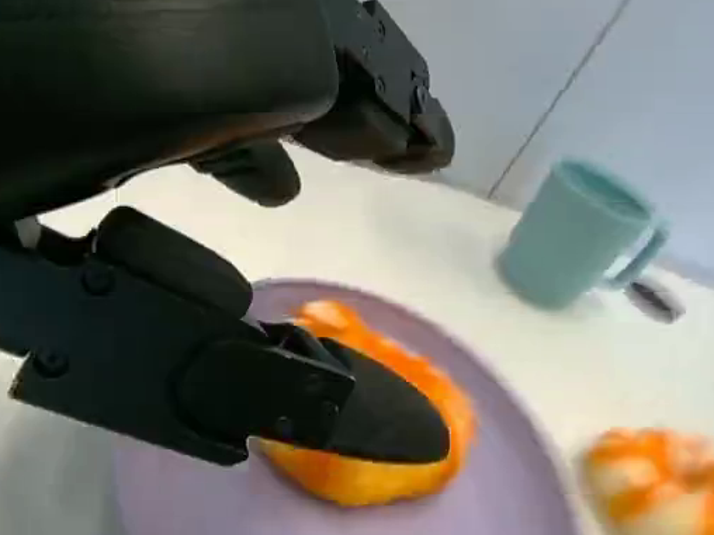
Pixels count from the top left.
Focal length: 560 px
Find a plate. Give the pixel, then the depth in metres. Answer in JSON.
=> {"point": [508, 528], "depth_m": 0.255}
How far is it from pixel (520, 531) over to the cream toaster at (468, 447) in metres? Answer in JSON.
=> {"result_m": null}
